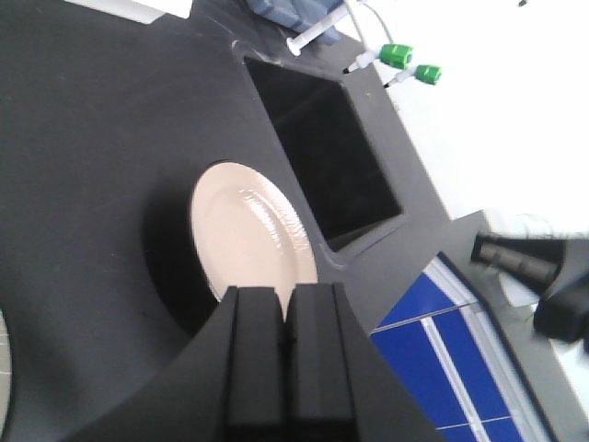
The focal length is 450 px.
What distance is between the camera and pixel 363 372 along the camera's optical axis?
0.09 m

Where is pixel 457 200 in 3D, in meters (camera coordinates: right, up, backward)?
(0.550, 0.000, -1.443)

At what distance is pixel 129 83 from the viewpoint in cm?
53.8

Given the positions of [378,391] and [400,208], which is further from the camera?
[400,208]

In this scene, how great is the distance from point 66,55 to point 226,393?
0.49 m

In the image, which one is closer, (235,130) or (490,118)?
(235,130)

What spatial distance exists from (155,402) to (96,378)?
1.054 feet

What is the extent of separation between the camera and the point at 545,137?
139.2 centimetres

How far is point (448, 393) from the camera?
1489mm

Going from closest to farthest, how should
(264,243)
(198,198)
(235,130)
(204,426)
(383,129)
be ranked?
(204,426), (198,198), (264,243), (235,130), (383,129)

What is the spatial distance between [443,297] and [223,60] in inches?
41.68

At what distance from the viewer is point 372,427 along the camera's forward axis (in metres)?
0.07

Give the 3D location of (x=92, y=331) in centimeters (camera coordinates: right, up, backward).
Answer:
(-15.4, -10.5, -36.8)

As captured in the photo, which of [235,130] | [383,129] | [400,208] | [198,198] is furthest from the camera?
[383,129]

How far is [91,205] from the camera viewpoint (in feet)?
1.38

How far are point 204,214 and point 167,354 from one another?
0.14m

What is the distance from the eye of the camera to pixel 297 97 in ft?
3.45

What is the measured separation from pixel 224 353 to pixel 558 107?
5.258 ft

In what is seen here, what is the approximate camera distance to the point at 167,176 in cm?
51.9

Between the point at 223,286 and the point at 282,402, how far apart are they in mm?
361

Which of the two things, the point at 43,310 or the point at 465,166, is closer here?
the point at 43,310

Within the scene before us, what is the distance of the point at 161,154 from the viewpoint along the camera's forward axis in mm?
527

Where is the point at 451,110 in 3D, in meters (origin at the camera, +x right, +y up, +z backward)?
(0.522, 0.278, -1.424)
